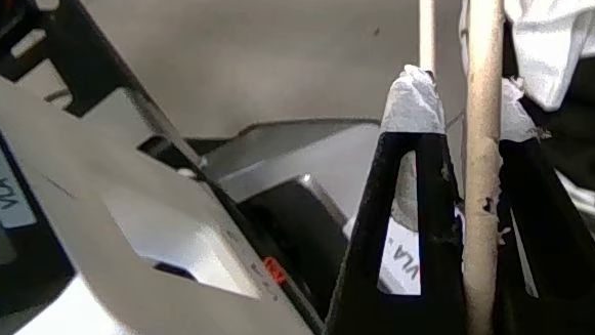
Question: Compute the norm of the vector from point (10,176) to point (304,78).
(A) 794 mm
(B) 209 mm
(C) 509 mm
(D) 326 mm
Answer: (A) 794 mm

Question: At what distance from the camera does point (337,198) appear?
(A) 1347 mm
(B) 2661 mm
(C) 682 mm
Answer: (C) 682 mm

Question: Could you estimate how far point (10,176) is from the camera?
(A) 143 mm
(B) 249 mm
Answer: (B) 249 mm

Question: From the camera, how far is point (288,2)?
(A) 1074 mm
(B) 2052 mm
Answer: (A) 1074 mm

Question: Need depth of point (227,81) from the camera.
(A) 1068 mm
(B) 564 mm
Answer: (A) 1068 mm

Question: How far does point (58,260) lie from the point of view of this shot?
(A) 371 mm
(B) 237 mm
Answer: (B) 237 mm

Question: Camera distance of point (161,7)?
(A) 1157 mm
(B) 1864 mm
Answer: (A) 1157 mm

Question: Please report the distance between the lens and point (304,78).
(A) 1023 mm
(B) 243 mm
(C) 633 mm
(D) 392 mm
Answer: (A) 1023 mm

